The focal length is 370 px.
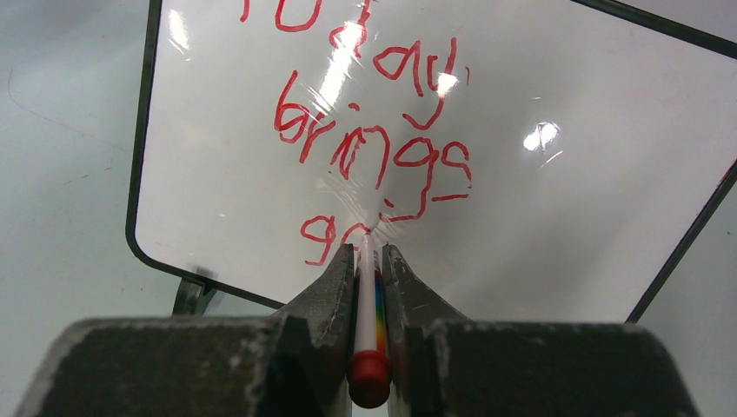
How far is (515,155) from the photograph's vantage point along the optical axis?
0.188 meters

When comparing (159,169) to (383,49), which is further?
(159,169)

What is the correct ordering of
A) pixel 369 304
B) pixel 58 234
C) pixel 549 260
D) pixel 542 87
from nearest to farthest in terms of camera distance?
pixel 369 304
pixel 542 87
pixel 549 260
pixel 58 234

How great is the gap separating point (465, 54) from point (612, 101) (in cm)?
7.4

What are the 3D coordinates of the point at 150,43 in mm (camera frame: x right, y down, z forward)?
(-111, -83, 185)

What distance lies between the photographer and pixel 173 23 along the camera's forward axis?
181mm

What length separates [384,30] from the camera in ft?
0.577

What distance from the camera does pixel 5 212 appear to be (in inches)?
9.72

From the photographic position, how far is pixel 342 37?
7.01 inches

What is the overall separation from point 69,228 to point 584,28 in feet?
1.066

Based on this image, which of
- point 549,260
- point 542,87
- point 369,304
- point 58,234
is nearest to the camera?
point 369,304

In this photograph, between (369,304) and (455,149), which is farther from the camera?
(455,149)

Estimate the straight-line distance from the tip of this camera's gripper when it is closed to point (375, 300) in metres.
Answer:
0.045

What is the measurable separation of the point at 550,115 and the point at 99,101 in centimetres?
33.2

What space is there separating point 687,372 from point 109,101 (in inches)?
19.54

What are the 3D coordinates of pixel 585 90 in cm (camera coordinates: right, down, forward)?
(10.1, -5.7, 17.6)

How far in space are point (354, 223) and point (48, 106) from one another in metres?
0.271

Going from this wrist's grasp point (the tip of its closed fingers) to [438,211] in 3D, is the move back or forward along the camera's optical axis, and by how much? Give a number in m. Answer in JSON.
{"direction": "forward", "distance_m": 0.051}

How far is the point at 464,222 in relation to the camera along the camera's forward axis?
0.661ft

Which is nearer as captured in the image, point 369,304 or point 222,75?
point 369,304

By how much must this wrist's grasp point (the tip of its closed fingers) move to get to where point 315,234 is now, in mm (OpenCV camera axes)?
(-31, -4, 62)

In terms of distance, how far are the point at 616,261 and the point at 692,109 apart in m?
0.082

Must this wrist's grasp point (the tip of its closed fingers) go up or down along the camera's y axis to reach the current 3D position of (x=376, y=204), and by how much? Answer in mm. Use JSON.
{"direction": "up", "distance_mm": 20}

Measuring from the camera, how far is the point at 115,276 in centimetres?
23.9

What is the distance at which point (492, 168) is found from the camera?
0.628 ft

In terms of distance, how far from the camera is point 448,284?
214 mm

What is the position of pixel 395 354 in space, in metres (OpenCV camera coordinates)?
(0.004, 0.028, 0.071)
